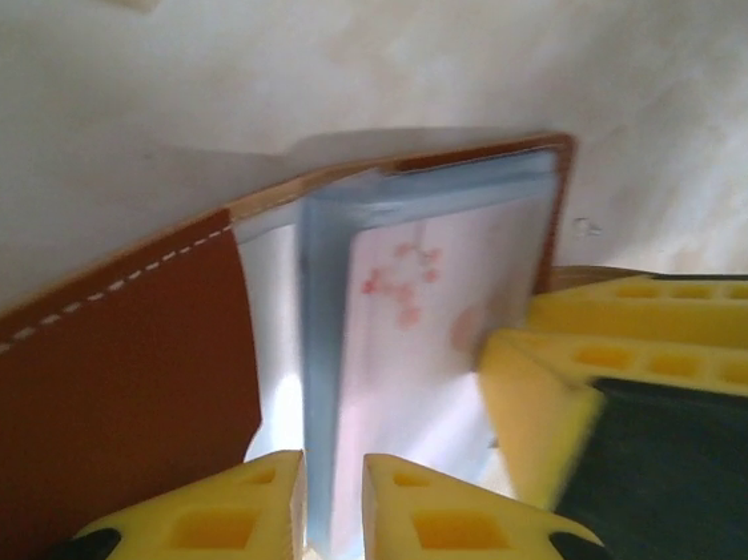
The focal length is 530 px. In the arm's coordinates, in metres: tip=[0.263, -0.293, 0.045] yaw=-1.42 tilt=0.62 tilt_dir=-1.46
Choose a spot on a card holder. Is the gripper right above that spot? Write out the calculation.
Card holder: pixel (113, 391)
Going straight down, the gripper lands at: (274, 410)
Error right in the image ≈ -0.030 m
Error up in the image ≈ 0.024 m
Image right, in the arm's axes = (cos(yaw), sin(yaw)) = (cos(-1.42), sin(-1.42)) = (0.150, -0.989)
Image up, in the arm's axes = (-sin(yaw), cos(yaw)) = (0.989, 0.150)
Move = error right × image right + error up × image up = -0.030 × (0.150, -0.989) + 0.024 × (0.989, 0.150) = (0.019, 0.033) m
New position = tip + move = (0.263, -0.293) + (0.019, 0.033) = (0.282, -0.260) m
Length of the move = √(0.019² + 0.033²) = 0.038 m
Lined up (within 0.02 m)? 0.038 ≥ 0.02, so no
